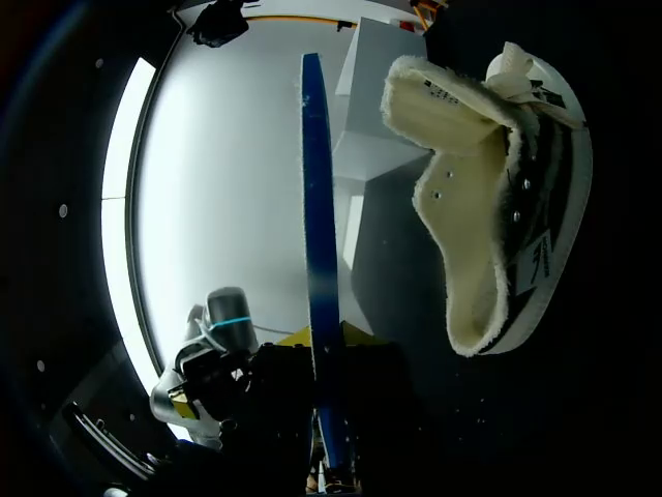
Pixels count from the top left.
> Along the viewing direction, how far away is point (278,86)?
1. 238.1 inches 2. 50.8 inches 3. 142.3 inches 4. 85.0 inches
2.
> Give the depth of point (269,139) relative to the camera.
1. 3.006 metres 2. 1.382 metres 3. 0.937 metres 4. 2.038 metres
2.
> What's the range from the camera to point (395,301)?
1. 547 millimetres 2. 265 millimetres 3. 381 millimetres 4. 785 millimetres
3.
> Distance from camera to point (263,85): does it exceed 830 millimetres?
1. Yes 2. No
1.
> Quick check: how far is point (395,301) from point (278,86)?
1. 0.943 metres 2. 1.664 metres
2.
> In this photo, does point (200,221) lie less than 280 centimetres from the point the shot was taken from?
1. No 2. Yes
2.
